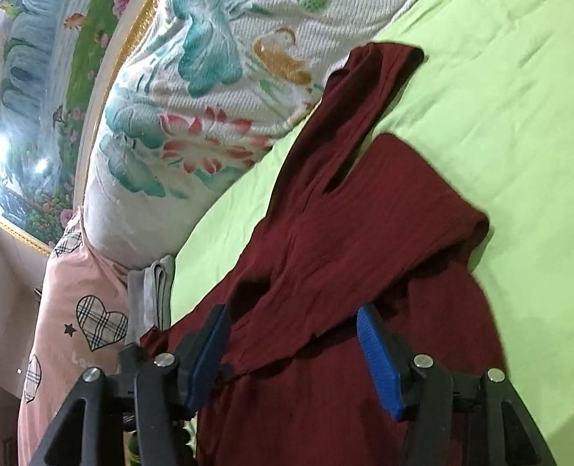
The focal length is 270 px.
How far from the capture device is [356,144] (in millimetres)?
291

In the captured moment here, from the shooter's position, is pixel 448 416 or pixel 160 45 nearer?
pixel 448 416

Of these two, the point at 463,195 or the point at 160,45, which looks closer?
the point at 463,195

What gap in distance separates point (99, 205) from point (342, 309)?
0.734m

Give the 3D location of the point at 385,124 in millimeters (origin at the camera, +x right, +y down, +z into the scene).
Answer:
(112, -125, 272)

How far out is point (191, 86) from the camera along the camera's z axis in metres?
0.424

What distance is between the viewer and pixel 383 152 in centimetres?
23.7

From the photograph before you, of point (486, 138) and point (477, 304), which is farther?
point (486, 138)

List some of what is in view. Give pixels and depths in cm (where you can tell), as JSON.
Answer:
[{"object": "gold-framed painting", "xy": [37, 66]}, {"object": "folded grey cloth", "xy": [153, 294], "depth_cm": 67.2}, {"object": "floral quilt", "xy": [209, 87], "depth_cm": 42.9}]

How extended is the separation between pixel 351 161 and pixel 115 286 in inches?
35.29

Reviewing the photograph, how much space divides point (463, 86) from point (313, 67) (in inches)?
10.85

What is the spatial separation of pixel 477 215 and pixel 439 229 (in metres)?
0.029

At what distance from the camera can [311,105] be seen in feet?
1.443

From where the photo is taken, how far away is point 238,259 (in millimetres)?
442

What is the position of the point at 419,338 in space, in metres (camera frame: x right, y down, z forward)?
(0.079, 0.062, 0.135)

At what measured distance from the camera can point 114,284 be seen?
795mm

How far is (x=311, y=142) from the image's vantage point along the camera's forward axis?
32.8cm

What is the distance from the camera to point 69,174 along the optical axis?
2.603 ft
